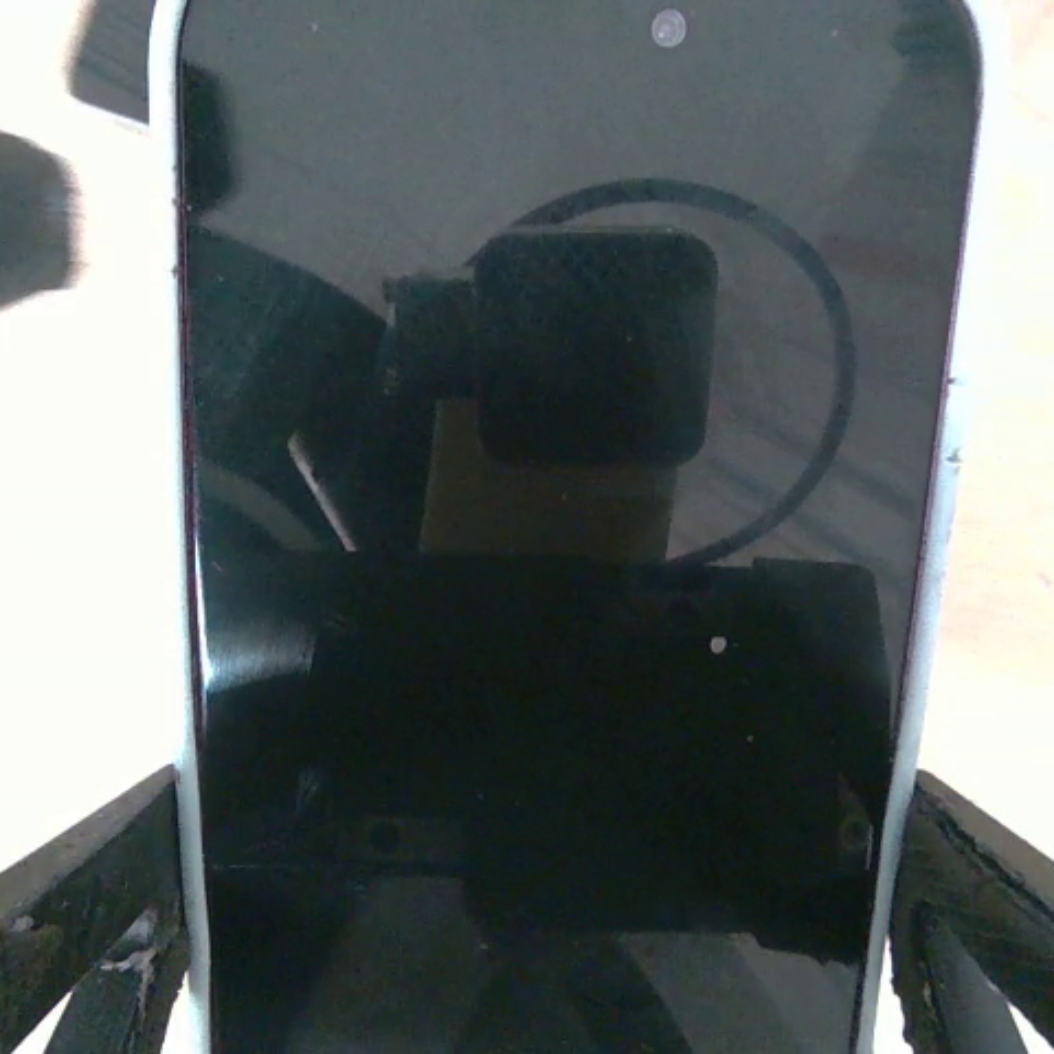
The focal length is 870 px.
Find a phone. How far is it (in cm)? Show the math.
Position in the image: (567, 295)
Edges: (189, 525), (947, 525)
Size in the image = 947 - 189 = 758 px
Actual size ~ 7.1 cm
Distance from the camera = focal length * actual size / size in the image = 870 * 7.1 / 758 = 8.1 cm
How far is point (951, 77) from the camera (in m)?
0.074
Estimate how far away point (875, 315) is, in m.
0.077
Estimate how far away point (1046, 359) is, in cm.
15.0
